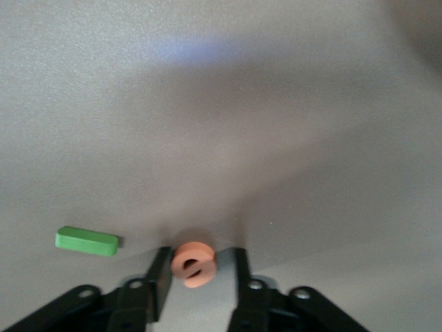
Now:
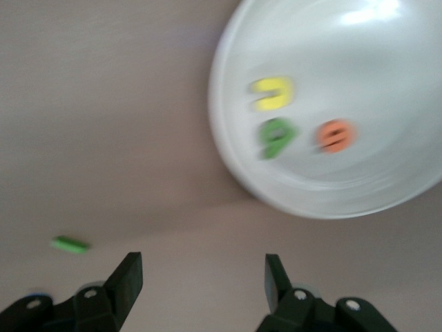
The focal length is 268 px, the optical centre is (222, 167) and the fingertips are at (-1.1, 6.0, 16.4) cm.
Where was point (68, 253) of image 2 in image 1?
[93, 256]
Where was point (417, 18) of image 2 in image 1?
out of view
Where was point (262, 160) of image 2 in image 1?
out of view
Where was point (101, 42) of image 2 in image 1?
out of view
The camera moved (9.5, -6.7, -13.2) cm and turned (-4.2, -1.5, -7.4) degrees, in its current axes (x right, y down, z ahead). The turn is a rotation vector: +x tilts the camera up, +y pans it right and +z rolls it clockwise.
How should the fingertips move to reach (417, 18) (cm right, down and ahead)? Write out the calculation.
In image 1: out of view, so can't triangulate
Depth by eye ≈ 18.1 cm
Right of the camera = (x − centre x) × depth ÷ focal length = (417 − 222) × 18.1 ÷ 268 = 13.2 cm
Down from the camera = (y − centre y) × depth ÷ focal length = (18 − 167) × 18.1 ÷ 268 = -10.1 cm
Offset = (right, down, depth) − fingertips = (13.2, -10.1, 18.1) − (-1.1, 6.0, 16.4) = (14.3, -16.1, 1.7) cm
Between the fingers? no
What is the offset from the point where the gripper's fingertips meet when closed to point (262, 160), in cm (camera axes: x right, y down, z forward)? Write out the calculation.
In image 1: out of view, so can't triangulate
Depth by eye ≈ 22.7 cm
Right of the camera = (x − centre x) × depth ÷ focal length = (262 − 222) × 22.7 ÷ 268 = 3.4 cm
Down from the camera = (y − centre y) × depth ÷ focal length = (160 − 167) × 22.7 ÷ 268 = -0.6 cm
Offset = (right, down, depth) − fingertips = (3.4, -0.6, 22.7) − (-1.1, 6.0, 16.4) = (4.5, -6.6, 6.3) cm
Between the fingers? no
